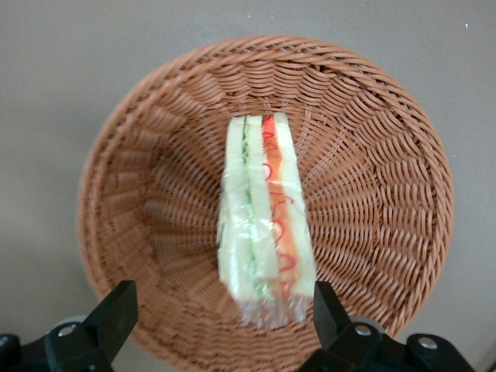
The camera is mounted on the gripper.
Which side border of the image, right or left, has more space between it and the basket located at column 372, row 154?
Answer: Left.
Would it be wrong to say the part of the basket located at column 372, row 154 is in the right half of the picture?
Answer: No.
